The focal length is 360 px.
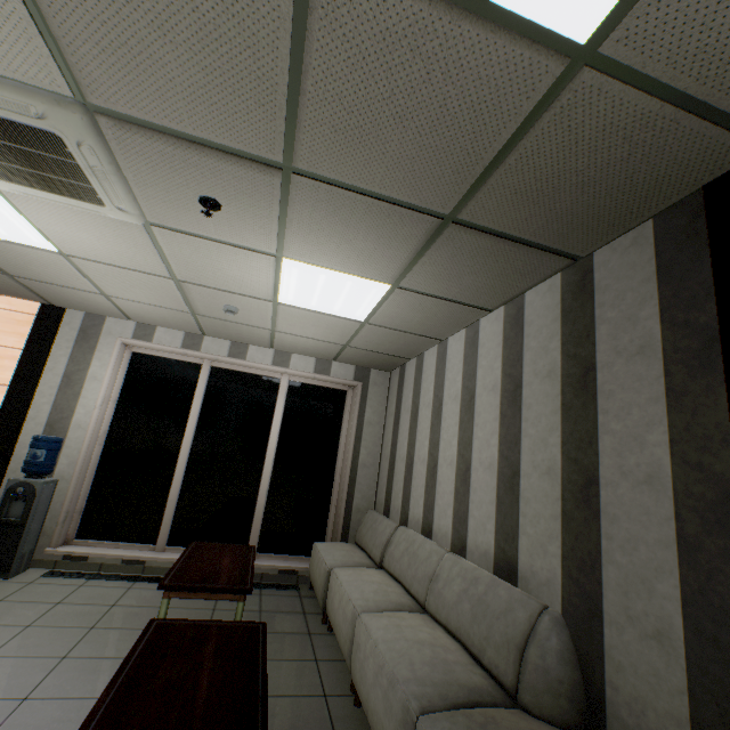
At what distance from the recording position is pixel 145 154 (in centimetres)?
207

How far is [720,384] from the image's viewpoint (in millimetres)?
1574

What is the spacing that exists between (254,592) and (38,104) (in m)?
5.06

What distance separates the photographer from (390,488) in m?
5.15

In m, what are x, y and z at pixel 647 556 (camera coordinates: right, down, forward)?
(1.33, 0.90, 1.72)

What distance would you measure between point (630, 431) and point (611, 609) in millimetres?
897

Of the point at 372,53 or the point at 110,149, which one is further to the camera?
the point at 110,149

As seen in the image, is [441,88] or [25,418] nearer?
[441,88]

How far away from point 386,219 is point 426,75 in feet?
3.02

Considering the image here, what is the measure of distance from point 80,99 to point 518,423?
327 cm

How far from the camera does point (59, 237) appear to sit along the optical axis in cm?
316

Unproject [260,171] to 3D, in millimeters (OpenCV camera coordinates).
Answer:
(-595, -1103, 2082)

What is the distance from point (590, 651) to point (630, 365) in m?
1.52

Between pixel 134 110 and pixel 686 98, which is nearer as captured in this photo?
pixel 686 98

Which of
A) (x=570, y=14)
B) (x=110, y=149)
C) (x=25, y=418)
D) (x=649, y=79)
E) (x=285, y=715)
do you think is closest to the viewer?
(x=570, y=14)

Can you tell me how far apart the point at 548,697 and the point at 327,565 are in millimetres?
2736

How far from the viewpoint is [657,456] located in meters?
1.77

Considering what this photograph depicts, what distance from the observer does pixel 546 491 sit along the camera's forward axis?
2.39 meters

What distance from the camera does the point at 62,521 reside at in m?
4.61

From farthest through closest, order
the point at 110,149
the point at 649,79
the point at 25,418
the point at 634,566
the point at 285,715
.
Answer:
the point at 25,418, the point at 285,715, the point at 110,149, the point at 634,566, the point at 649,79

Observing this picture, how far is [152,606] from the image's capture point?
12.8ft

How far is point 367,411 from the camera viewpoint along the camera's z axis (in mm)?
6000

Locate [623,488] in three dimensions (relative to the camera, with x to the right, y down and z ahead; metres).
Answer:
(1.34, 0.64, 1.90)
